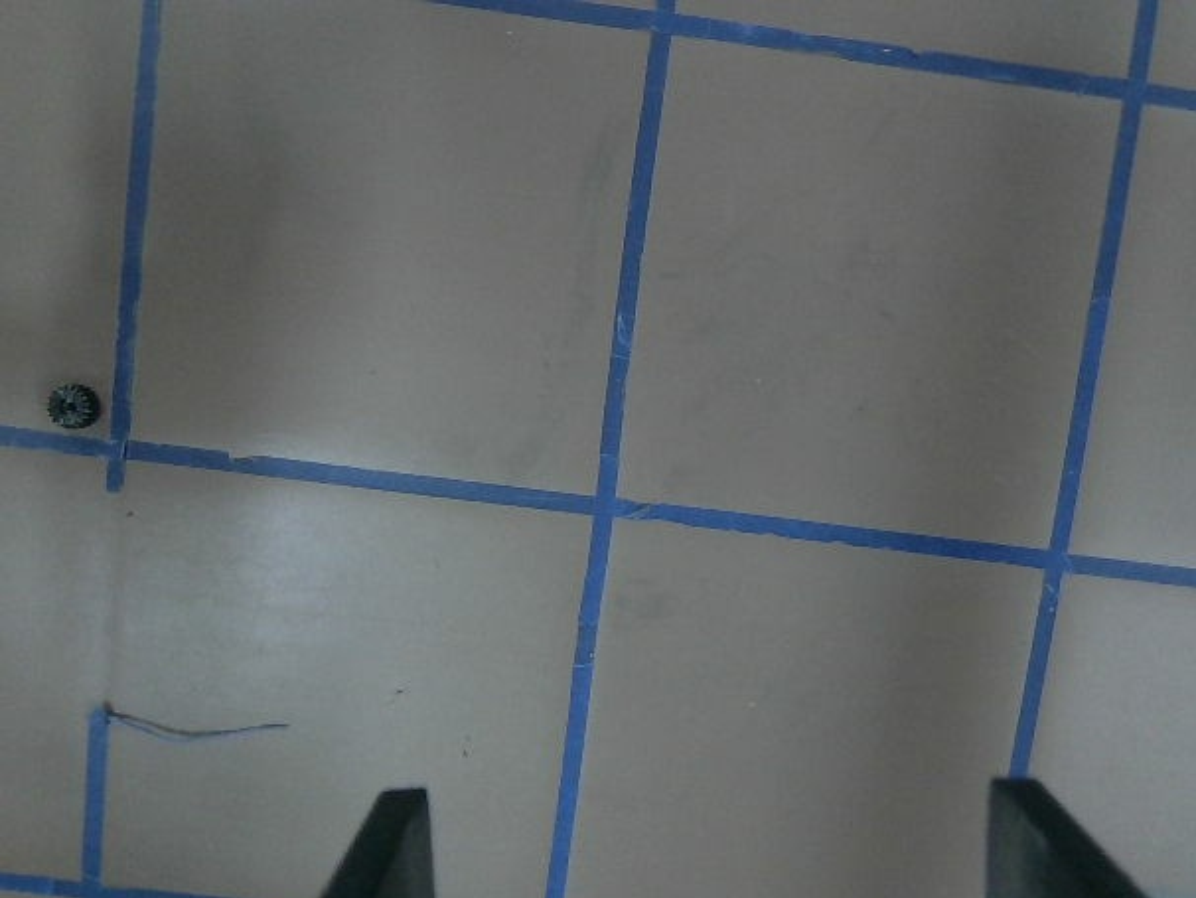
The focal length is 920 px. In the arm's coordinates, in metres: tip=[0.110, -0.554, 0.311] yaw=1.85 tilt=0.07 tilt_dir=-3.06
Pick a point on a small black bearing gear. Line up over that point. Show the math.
Small black bearing gear: at (72, 403)
Spot straight below the gripper: (653, 560)
Gap right in the image ≈ -0.288 m
Gap up in the image ≈ 0.089 m
Image right, in the arm's axes = (cos(yaw), sin(yaw)) = (cos(1.85), sin(1.85)) = (-0.276, 0.961)
Image up, in the arm's axes = (-sin(yaw), cos(yaw)) = (-0.961, -0.276)
Move = gap right · image right + gap up · image up = -0.288 · (-0.276, 0.961) + 0.089 · (-0.961, -0.276) = (-0.006, -0.301) m
Goal = tip + move = (0.110, -0.554) + (-0.006, -0.301) = (0.104, -0.855) m
Length of the move = √((-0.006)² + (-0.301)²) = 0.301 m
Lined up to begin with (within 0.02 m)? 0.301 ≥ 0.02, so no
